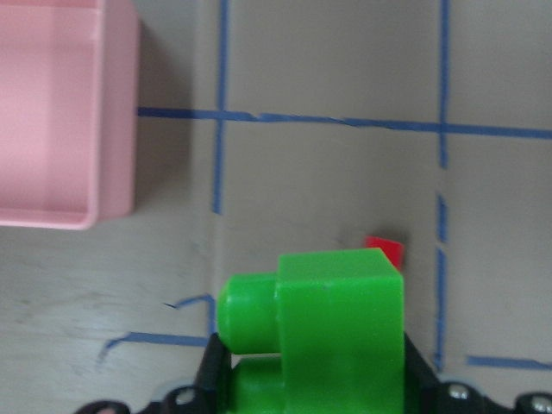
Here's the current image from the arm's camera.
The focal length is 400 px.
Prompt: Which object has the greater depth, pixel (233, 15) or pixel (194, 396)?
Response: pixel (233, 15)

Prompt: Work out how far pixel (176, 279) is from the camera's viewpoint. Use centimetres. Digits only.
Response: 42.8

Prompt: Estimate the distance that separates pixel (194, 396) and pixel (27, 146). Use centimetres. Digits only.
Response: 42.4

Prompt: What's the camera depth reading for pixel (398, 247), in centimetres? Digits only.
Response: 39.3

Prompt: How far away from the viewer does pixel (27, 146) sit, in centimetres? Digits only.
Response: 43.0

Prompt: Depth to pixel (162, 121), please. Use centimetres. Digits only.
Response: 43.1

